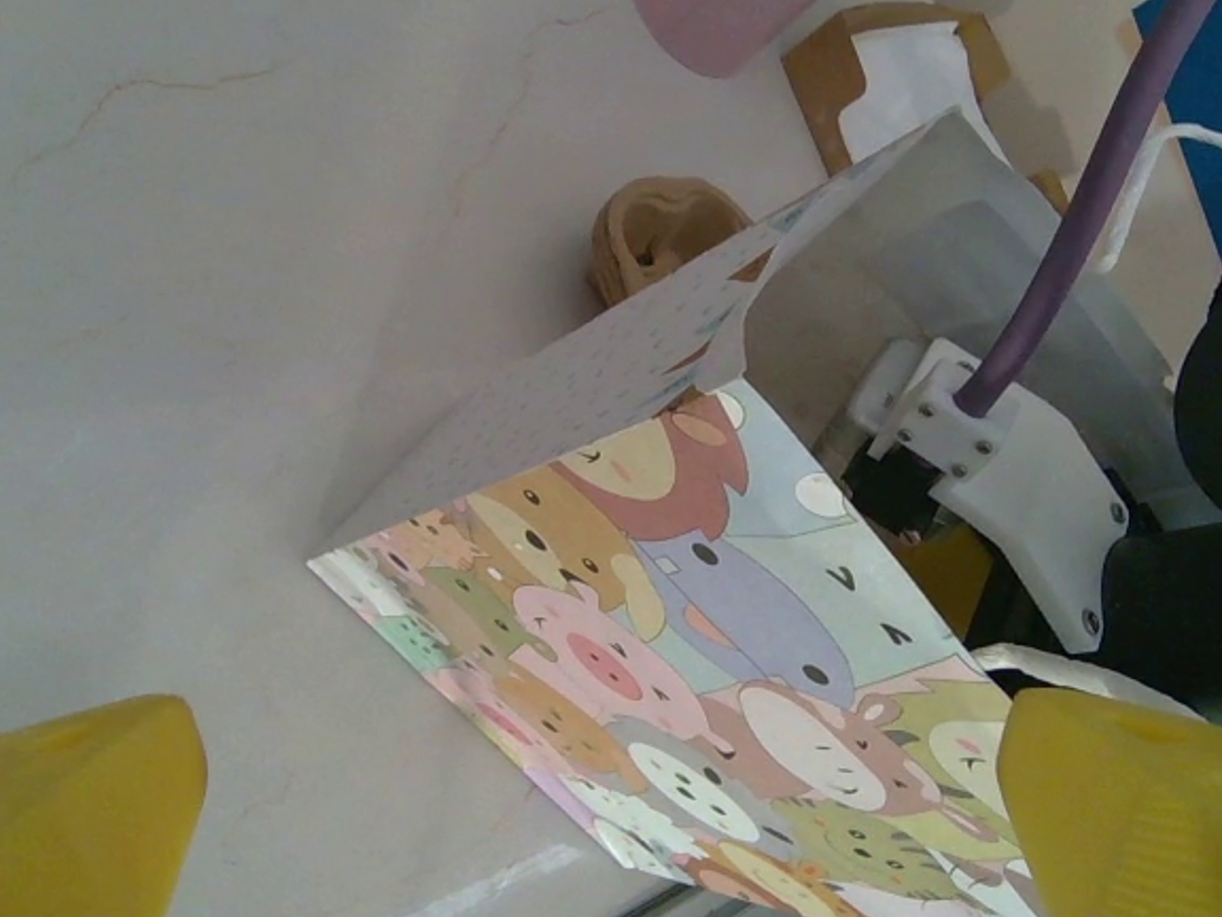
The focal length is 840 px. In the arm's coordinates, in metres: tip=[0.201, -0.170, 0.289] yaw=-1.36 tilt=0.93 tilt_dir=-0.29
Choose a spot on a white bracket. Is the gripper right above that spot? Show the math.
White bracket: at (1010, 478)
Spot straight below the gripper: (201, 718)
Offset right in the image ≈ 0.132 m
Offset up in the image ≈ 0.054 m
Image right, in the arm's axes = (cos(yaw), sin(yaw)) = (cos(-1.36), sin(-1.36)) = (0.209, -0.978)
Image up, in the arm's axes = (-sin(yaw), cos(yaw)) = (0.978, 0.209)
Move = offset right * image right + offset up * image up = 0.132 * (0.209, -0.978) + 0.054 * (0.978, 0.209) = (0.080, -0.118) m
Target = tip + move = (0.201, -0.170) + (0.080, -0.118) = (0.281, -0.288) m
Distance to move = sqrt(0.080^2 + (-0.118)^2) = 0.143 m
Lined up (within 0.02 m)? 0.143 >= 0.02, so no
